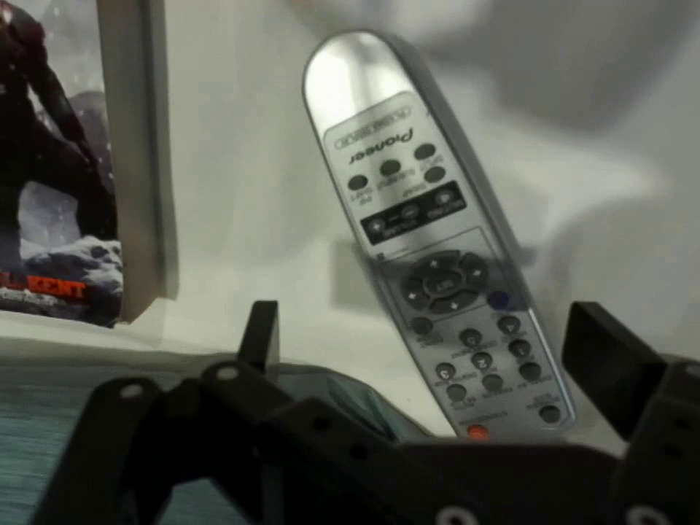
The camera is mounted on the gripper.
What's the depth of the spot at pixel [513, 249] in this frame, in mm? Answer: The camera is 199 mm from the spot at pixel [513, 249].
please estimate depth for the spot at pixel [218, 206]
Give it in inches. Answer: 8.2 in, roughly.
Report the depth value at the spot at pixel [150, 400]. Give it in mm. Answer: Its depth is about 102 mm.
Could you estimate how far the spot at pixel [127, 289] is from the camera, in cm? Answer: Approximately 19.5 cm.
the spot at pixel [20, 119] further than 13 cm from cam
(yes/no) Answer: yes
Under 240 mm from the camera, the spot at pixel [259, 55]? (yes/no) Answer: yes
